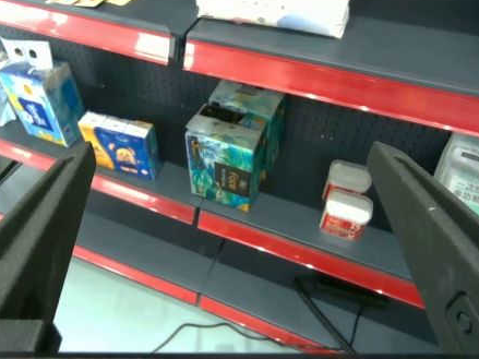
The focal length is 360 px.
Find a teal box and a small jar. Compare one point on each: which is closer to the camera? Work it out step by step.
Teal box: pixel (40, 87), depth ≈ 72.7 cm
Small jar: pixel (346, 216), depth ≈ 65.9 cm
Compare the depths: 65.9 < 72.7
Closer: small jar
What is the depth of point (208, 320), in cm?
104.6
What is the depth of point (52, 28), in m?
0.529
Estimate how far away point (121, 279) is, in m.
1.128
